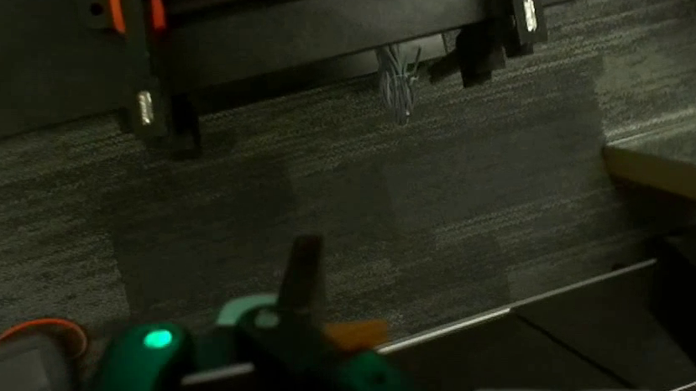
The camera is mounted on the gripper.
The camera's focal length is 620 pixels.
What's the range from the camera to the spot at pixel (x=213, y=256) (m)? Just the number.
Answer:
1.22
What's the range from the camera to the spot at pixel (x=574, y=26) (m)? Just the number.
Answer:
1.23
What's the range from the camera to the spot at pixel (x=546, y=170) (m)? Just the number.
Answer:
1.25
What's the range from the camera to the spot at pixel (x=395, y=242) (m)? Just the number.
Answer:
1.24
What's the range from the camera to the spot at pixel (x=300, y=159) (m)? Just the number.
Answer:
1.21
